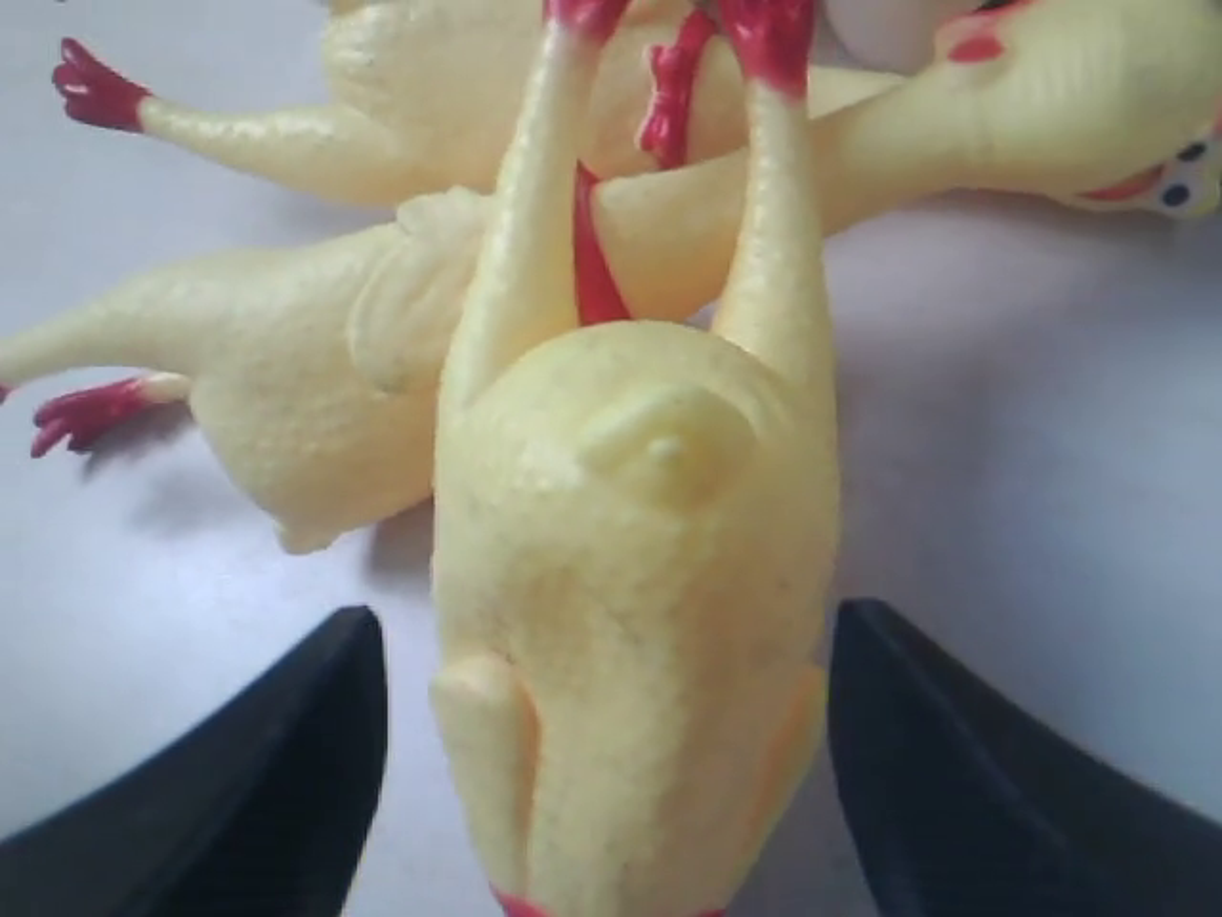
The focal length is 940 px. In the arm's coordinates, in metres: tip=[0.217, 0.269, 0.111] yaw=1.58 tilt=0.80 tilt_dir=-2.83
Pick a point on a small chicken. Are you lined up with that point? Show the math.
Small chicken: at (638, 476)
Where the gripper would land, going straight down: (673, 703)
Offset right in the image ≈ 0.000 m
Offset up in the image ≈ 0.031 m
Image right, in the arm's axes = (cos(yaw), sin(yaw)) = (cos(1.58), sin(1.58)) = (-0.009, 1.000)
Image up, in the arm's axes = (-sin(yaw), cos(yaw)) = (-1.000, -0.009)
Move = offset right × image right + offset up × image up = 0.000 × (-0.009, 1.000) + 0.031 × (-1.000, -0.009) = (-0.031, 0.000) m
Goal = tip + move = (0.217, 0.269) + (-0.031, 0.000) = (0.186, 0.269) m
Distance to move = √((-0.031)² + 0.000²) = 0.031 m
Lined up (within 0.02 m)? 0.031 ≥ 0.02, so no
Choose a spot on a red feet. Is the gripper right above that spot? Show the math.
Red feet: at (100, 96)
Where the gripper would land, going straight down: (673, 703)
Offset right in the image ≈ -0.199 m
Offset up in the image ≈ 0.204 m
Image right, in the arm's axes = (cos(yaw), sin(yaw)) = (cos(1.58), sin(1.58)) = (-0.009, 1.000)
Image up, in the arm's axes = (-sin(yaw), cos(yaw)) = (-1.000, -0.009)
Move = offset right × image right + offset up × image up = -0.199 × (-0.009, 1.000) + 0.204 × (-1.000, -0.009) = (-0.202, -0.201) m
Goal = tip + move = (0.217, 0.269) + (-0.202, -0.201) = (0.015, 0.068) m
Distance to move = √((-0.202)² + (-0.201)²) = 0.285 m
Lined up (within 0.02 m)? 0.285 ≥ 0.02, so no
